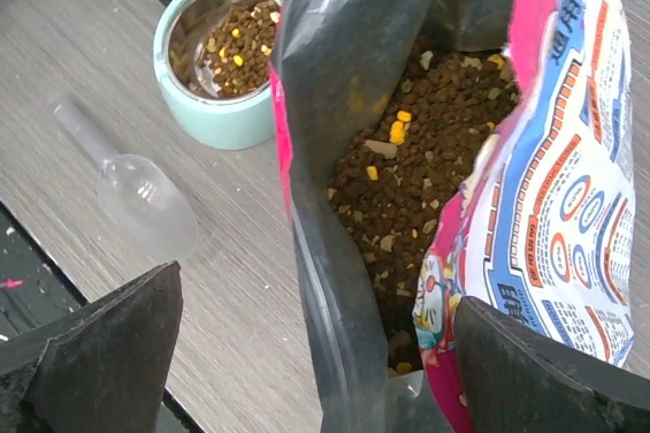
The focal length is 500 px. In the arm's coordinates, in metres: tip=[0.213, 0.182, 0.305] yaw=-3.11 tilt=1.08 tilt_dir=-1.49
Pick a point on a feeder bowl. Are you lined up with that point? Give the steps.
Feeder bowl: pixel (227, 121)
Where the gripper would land if it went straight down: (349, 329)
Offset right in the picture ≈ -0.104 m
Offset up in the picture ≈ 0.179 m
Picture right, in the arm's axes = (cos(yaw), sin(yaw)) = (cos(-3.11), sin(-3.11)) = (-1.000, -0.032)
Picture up, in the arm's axes = (-sin(yaw), cos(yaw)) = (0.032, -1.000)
Move = offset right * picture right + offset up * picture up = -0.104 * (-1.000, -0.032) + 0.179 * (0.032, -1.000) = (0.110, -0.176) m
Goal = tip + move = (0.213, 0.182) + (0.110, -0.176) = (0.323, 0.006) m
Length of the move = sqrt(0.110^2 + (-0.176)^2) = 0.208 m
Lined up (within 0.02 m)? 0.208 >= 0.02, so no
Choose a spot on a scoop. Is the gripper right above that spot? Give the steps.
Scoop: pixel (143, 202)
Where the gripper would land if it went straight down: (349, 329)
Offset right in the picture ≈ -0.193 m
Offset up in the picture ≈ 0.119 m
Picture right, in the arm's axes = (cos(yaw), sin(yaw)) = (cos(-3.11), sin(-3.11)) = (-1.000, -0.032)
Picture up, in the arm's axes = (-sin(yaw), cos(yaw)) = (0.032, -1.000)
Move = offset right * picture right + offset up * picture up = -0.193 * (-1.000, -0.032) + 0.119 * (0.032, -1.000) = (0.197, -0.113) m
Goal = tip + move = (0.213, 0.182) + (0.197, -0.113) = (0.410, 0.069) m
Length of the move = sqrt(0.197^2 + (-0.113)^2) = 0.227 m
Lined up (within 0.02 m)? 0.227 >= 0.02, so no
